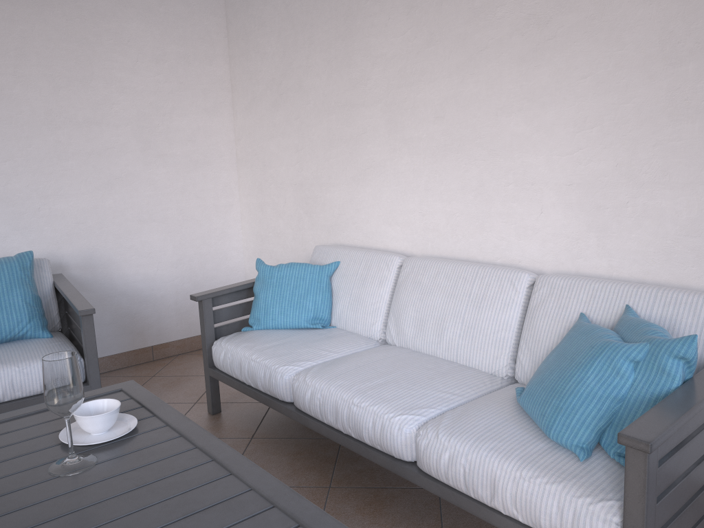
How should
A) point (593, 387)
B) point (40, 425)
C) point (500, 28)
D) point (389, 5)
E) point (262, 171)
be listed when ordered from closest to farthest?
point (593, 387) → point (40, 425) → point (500, 28) → point (389, 5) → point (262, 171)

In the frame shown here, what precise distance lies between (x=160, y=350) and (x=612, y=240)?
2814mm

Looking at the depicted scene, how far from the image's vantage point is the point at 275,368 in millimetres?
2455

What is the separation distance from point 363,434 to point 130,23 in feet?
9.24

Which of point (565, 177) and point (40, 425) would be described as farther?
point (565, 177)

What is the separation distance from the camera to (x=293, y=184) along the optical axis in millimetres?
3586

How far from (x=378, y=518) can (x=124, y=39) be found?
2.97 m

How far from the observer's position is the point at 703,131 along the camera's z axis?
6.06 feet

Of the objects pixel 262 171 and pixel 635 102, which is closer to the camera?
pixel 635 102

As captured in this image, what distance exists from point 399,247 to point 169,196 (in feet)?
5.37

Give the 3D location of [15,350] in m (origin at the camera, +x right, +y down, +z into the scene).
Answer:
(-1.51, 0.39, 2.73)

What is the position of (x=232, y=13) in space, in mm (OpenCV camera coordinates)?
(-757, -1582, 3849)

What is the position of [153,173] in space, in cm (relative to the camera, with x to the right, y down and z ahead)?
(-121, -55, 372)

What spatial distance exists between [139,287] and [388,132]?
1863 millimetres

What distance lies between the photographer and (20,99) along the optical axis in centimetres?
323

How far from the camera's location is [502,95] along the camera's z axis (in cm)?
238

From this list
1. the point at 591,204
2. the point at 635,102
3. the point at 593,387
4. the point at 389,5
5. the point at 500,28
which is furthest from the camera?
the point at 389,5

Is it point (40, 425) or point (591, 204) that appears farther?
point (591, 204)

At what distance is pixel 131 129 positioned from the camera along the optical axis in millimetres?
3608

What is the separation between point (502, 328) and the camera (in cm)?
220

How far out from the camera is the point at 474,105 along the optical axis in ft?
8.19

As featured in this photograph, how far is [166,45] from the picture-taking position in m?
3.69

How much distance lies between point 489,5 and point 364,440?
1.70 m
